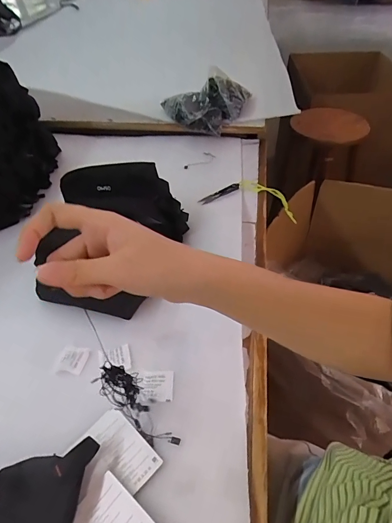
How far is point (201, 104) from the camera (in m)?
0.836
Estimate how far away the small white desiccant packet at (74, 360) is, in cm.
49.2
